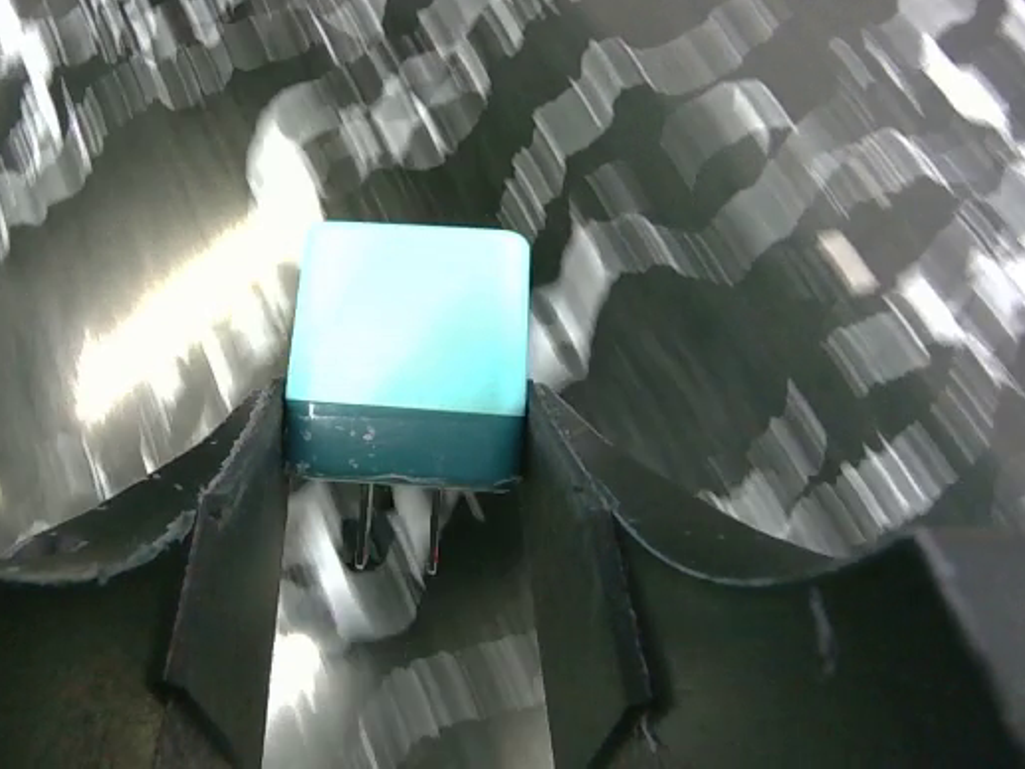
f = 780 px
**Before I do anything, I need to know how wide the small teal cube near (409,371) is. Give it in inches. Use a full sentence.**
The breadth of the small teal cube near (409,371) is about 1.5 inches.

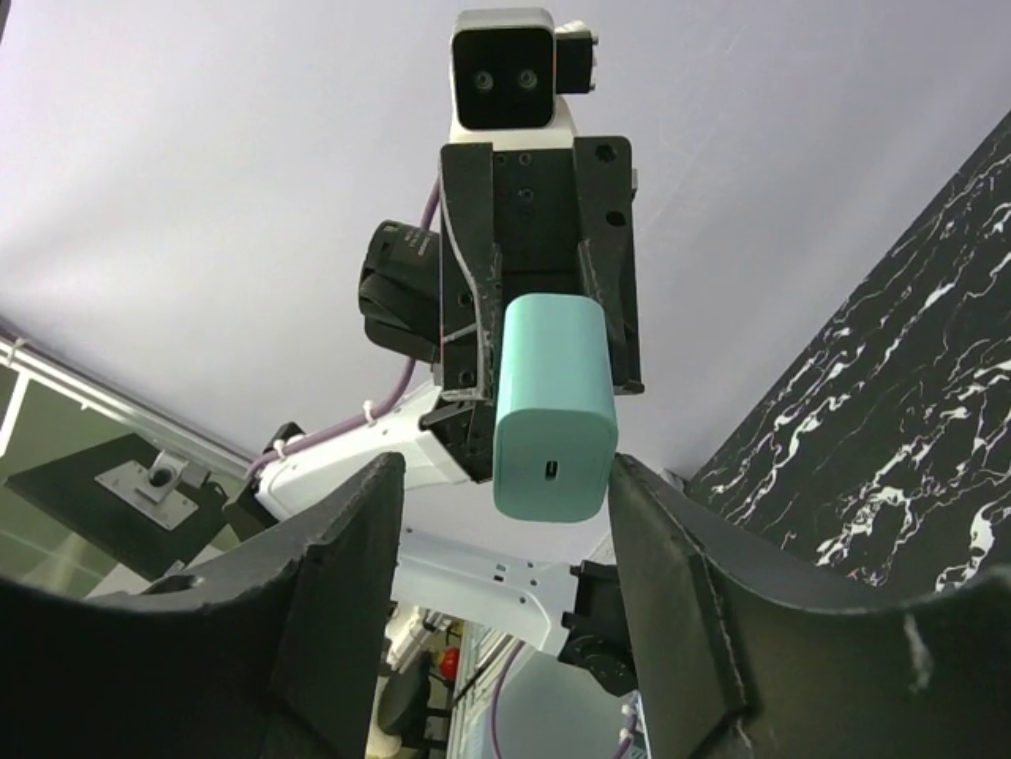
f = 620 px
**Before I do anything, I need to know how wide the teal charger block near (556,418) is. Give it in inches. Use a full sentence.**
The breadth of the teal charger block near (556,418) is about 1.0 inches.

